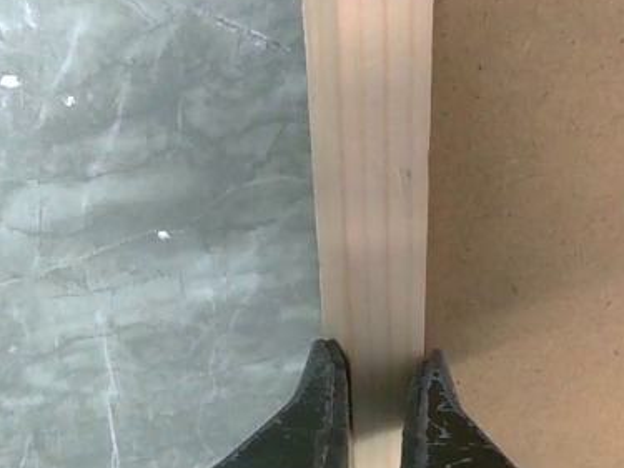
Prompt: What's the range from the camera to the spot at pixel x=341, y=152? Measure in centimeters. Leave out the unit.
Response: 11.5

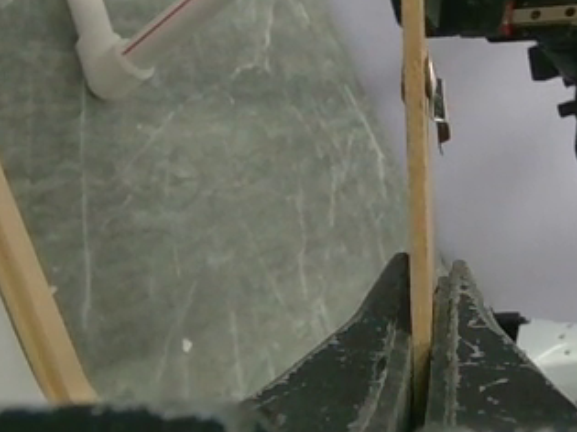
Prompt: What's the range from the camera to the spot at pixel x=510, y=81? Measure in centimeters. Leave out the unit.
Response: 92.0

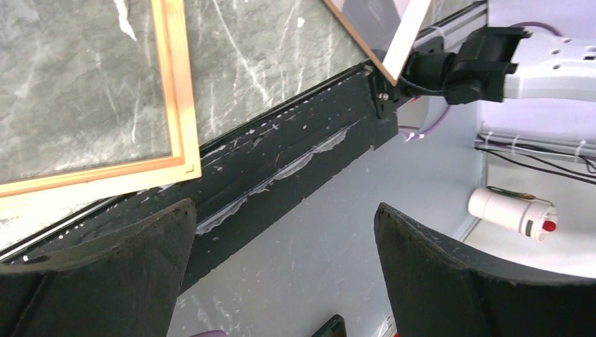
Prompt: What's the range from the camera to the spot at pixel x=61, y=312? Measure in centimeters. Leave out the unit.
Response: 6.4

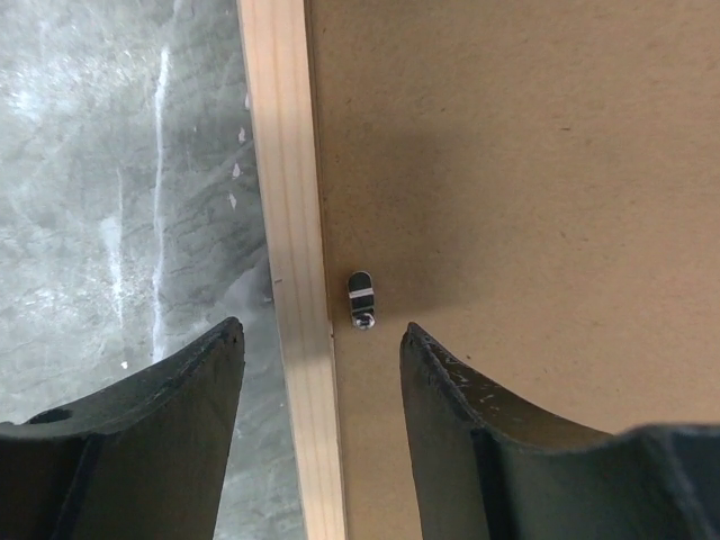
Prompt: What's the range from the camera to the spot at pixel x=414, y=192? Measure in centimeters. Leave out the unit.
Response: 15.7

